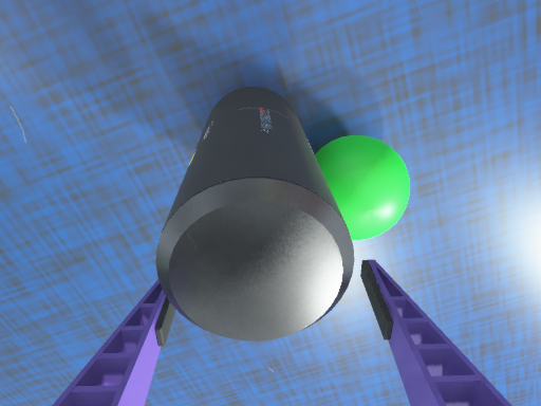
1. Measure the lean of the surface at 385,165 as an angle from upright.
Approximately 40°
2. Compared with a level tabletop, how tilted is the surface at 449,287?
Approximately 0°
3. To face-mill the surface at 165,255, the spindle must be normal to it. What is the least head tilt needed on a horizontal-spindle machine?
Approximately 46°
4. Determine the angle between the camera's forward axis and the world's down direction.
Approximately 27°
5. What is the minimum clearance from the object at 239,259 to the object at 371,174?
Approximately 0.2 inches
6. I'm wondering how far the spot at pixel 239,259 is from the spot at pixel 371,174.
Approximately 4.1 inches
